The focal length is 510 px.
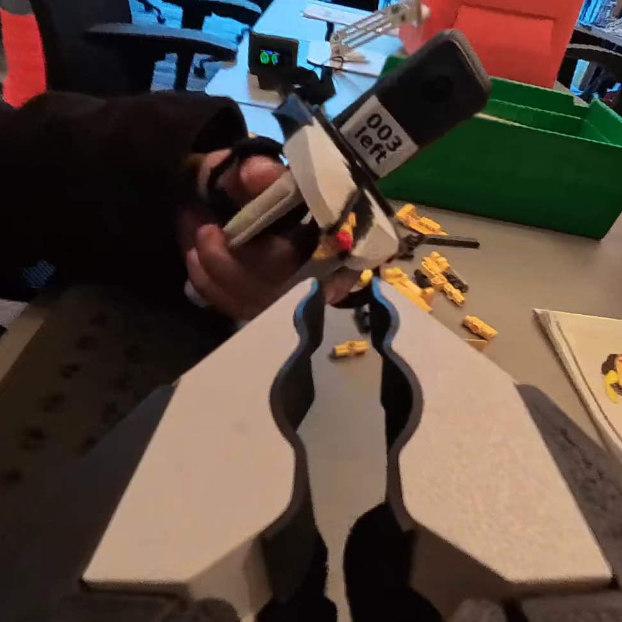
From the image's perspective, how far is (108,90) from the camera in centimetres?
102.1

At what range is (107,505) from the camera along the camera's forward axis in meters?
0.074

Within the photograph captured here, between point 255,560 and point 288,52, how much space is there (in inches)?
35.03

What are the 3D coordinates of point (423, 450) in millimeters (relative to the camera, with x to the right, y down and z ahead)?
(18, 22, 79)

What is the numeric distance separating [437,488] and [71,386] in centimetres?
22.7

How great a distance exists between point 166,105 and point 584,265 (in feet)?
1.340

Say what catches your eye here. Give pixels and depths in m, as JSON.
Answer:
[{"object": "green bin", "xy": [536, 157], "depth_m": 0.501}]

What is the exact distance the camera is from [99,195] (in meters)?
0.314

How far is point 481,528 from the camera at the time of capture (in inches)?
2.60

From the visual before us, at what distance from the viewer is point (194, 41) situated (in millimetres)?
895

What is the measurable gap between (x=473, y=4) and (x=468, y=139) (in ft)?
1.931

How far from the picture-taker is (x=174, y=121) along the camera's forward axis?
314mm

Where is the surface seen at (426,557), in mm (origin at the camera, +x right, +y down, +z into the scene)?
(16, 33, 66)

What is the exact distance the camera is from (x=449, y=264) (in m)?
0.461

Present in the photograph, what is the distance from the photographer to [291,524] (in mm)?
69
